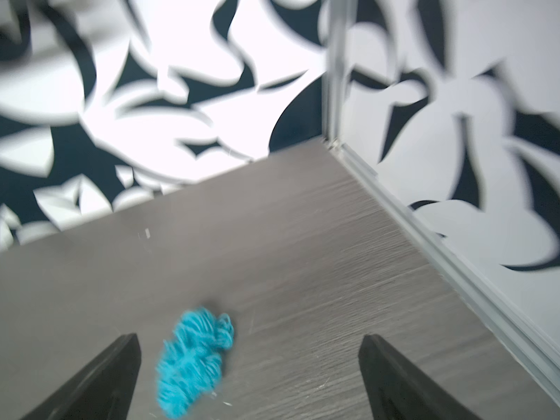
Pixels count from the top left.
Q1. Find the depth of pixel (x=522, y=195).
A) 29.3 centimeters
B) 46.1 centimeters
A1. A

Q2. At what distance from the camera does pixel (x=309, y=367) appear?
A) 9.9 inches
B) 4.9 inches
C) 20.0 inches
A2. A

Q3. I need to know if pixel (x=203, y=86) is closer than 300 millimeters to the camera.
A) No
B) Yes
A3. A

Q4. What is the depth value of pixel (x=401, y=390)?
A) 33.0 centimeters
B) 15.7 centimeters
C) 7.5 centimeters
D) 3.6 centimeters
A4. C

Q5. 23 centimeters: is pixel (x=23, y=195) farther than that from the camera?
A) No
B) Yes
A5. B

